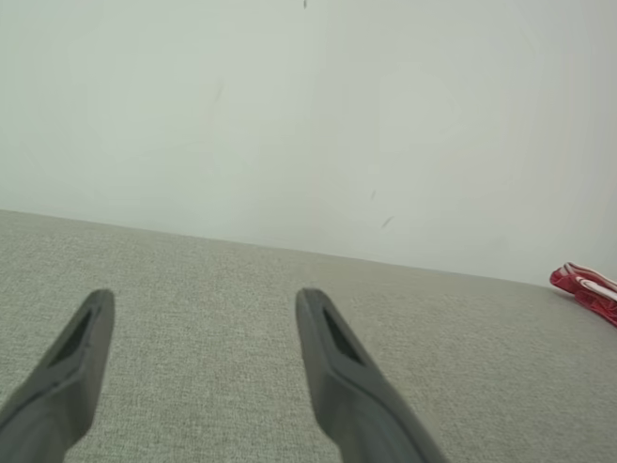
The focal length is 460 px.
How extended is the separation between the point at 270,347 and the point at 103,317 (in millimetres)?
205

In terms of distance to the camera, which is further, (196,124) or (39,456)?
(196,124)

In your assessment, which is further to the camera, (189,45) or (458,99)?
(458,99)

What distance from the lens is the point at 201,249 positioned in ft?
1.32

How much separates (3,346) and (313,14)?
18.63 inches

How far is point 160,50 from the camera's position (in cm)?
51.0

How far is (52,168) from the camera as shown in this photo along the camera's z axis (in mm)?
520

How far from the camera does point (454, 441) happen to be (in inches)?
10.36

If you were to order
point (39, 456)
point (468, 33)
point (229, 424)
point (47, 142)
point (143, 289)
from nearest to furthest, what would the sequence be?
1. point (39, 456)
2. point (229, 424)
3. point (143, 289)
4. point (47, 142)
5. point (468, 33)

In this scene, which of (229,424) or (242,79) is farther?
(242,79)

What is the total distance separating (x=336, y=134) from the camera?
59.8cm

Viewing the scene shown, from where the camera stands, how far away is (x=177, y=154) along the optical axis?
55.4cm

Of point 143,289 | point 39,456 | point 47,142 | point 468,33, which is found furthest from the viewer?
point 468,33

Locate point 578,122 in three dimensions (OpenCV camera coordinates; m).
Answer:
(0.331, -0.136, 0.673)

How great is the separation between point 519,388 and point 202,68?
0.44m

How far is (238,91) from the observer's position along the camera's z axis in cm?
54.8

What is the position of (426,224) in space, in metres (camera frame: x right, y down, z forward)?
(0.152, -0.008, 0.676)

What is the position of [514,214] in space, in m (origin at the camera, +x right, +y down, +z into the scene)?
(0.269, -0.021, 0.701)

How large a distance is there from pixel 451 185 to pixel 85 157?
47.0cm

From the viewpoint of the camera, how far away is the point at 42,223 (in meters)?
0.39

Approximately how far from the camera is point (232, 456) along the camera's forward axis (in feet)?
0.68

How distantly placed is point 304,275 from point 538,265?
46.9 centimetres

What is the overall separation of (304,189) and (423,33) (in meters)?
0.22
